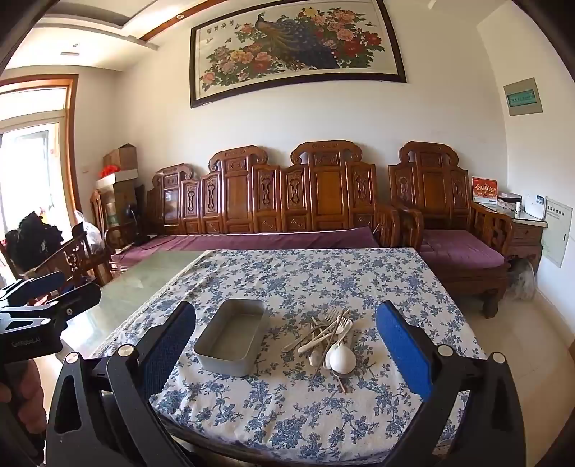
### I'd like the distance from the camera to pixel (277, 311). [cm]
Roughly 58.6 cm.

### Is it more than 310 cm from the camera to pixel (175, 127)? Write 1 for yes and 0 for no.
0

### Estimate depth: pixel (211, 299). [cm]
Roughly 66.4 cm.

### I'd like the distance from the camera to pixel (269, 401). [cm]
Roughly 32.4 cm.

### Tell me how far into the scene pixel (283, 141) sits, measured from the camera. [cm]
Roughly 157.0 cm.

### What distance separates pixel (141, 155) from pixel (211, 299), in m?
Roughly 2.092 m.

